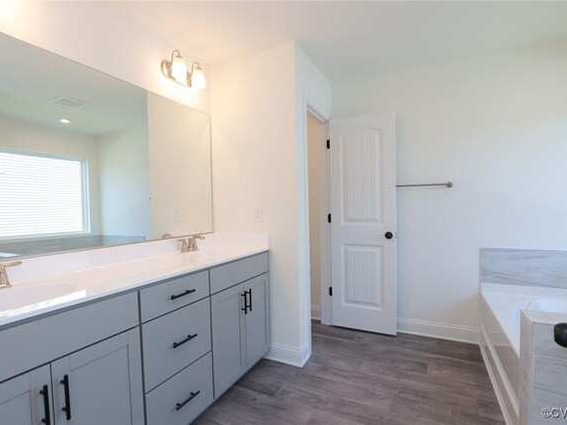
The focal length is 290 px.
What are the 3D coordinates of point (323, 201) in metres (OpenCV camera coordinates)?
(0.39, -0.11, 2.82)

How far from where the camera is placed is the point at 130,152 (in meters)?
1.79

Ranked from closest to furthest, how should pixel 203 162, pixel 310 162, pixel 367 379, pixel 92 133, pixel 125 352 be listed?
pixel 125 352 < pixel 92 133 < pixel 367 379 < pixel 203 162 < pixel 310 162

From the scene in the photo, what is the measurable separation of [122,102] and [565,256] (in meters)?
3.26

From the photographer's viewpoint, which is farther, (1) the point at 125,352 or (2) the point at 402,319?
(2) the point at 402,319

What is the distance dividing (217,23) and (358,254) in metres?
2.11

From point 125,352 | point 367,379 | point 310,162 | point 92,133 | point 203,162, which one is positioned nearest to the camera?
point 125,352

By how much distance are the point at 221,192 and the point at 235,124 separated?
0.55m

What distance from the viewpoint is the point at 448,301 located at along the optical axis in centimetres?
246

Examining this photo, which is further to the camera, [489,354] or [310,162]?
[310,162]

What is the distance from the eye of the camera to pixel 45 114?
55.7 inches

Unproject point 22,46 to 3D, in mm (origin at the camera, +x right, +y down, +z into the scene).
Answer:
(-1182, -753, 1302)

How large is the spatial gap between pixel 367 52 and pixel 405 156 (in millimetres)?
935

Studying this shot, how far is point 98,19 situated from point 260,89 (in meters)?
1.03

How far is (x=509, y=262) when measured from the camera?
2.28 m

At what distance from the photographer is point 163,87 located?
6.45ft

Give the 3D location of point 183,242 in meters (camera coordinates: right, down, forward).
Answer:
(-0.71, 0.21, 2.05)

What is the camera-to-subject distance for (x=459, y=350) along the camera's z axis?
7.48ft

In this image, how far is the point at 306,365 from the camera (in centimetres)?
210

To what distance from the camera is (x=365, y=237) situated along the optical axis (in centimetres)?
261

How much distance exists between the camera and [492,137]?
2292mm

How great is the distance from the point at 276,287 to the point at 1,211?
159 cm

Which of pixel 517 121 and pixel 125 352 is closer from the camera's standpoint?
pixel 125 352
